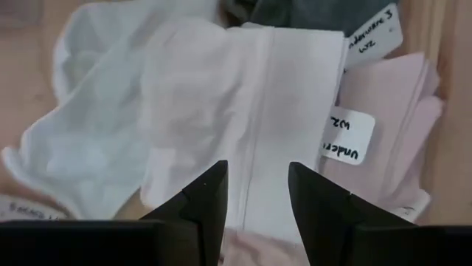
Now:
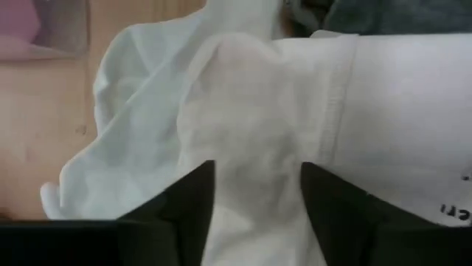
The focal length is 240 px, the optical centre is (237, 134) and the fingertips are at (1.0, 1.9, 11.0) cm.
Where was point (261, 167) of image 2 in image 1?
[205, 119]
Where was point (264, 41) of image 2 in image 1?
[212, 29]
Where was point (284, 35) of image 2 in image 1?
[221, 23]
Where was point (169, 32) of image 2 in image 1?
[124, 13]
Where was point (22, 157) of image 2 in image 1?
out of view
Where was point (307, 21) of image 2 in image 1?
[240, 14]
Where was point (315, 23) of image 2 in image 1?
[245, 15]
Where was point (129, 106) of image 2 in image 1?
[91, 75]
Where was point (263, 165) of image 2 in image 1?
[207, 117]
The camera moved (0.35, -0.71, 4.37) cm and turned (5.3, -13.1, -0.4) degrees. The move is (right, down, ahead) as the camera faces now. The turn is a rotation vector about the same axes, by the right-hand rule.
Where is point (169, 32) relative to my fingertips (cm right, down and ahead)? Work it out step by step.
In image 1: (124, 13)
Lens distortion: small
With the camera's turn undone = (124, 13) rotated by (-5.3, 13.1, 0.4) degrees = (189, 47)
Parallax in x = 189 - 169 = 20 px
Pixels from centre = 189 - 237 = -48 px
Depth = (focal length × move right - pixels from centre × move ahead) / parallax = (240 × 0.35 - (-48) × 4.37) / 20 = (84 - (-209.76)) / 20 = 293.76 / 20 = 14.7 cm
Right of the camera = (x - centre x) × depth / focal length = (169 - 237) × 14.7 / 240 = -4.2 cm
Down from the camera = (y - centre y) × depth / focal length = (32 - 134) × 14.7 / 240 = -6.2 cm
From the fingertips = (right, down, depth) - fingertips = (-4.2, -6.2, 14.7) - (1.0, 1.9, 11.0) = (-5.2, -8.1, 3.7) cm
Between the fingers? no
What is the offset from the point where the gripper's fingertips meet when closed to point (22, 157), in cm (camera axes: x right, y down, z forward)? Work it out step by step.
In image 1: out of view, so can't triangulate
Depth ≈ 16.4 cm
Right of the camera ≈ -15.0 cm
Down from the camera ≈ 1.6 cm
From the fingertips = (right, down, depth) - fingertips = (-15.0, 1.6, 16.4) - (1.0, 1.9, 11.0) = (-16.0, -0.3, 5.4) cm
Between the fingers? no
